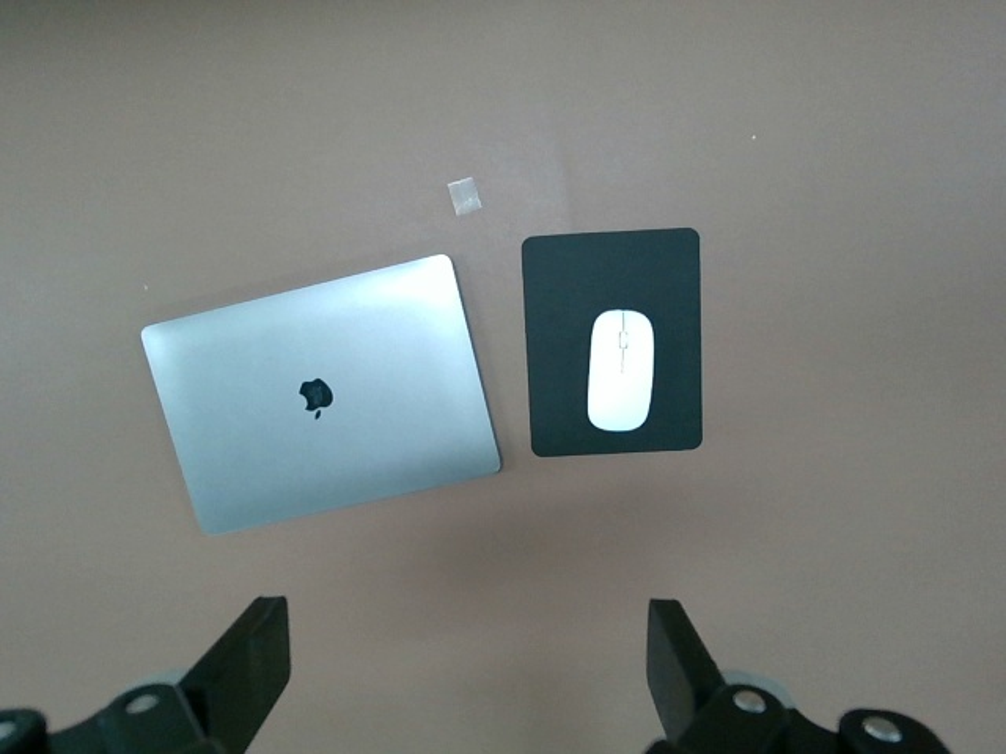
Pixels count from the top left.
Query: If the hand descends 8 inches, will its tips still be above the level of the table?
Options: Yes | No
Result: Yes
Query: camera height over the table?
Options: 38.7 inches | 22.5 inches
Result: 22.5 inches
